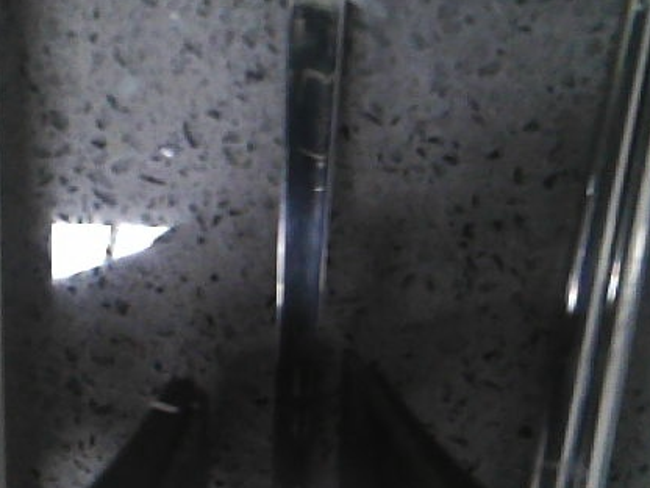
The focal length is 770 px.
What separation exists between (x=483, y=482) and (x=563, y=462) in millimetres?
13

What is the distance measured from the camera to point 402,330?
0.412 feet

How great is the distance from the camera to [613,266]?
125 mm

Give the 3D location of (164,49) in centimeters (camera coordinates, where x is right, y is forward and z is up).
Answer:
(-2.4, 11.4, 2.9)

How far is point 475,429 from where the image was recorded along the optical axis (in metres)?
0.130

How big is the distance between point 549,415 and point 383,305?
3.3cm

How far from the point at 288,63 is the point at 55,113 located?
36 mm

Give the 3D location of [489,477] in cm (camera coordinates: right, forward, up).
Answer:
(2.7, 13.2, -3.9)

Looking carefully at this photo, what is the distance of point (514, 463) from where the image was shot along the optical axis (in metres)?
0.132

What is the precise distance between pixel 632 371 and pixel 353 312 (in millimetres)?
46

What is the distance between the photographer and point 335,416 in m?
0.128

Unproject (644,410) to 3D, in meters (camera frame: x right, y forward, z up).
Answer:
(0.051, 0.131, -0.027)

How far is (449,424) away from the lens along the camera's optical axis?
12.9 centimetres

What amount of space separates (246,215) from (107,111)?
27 millimetres

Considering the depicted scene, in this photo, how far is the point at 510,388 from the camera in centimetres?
12.9

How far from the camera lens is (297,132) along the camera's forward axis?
0.117 meters

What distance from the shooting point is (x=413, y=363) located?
127 millimetres
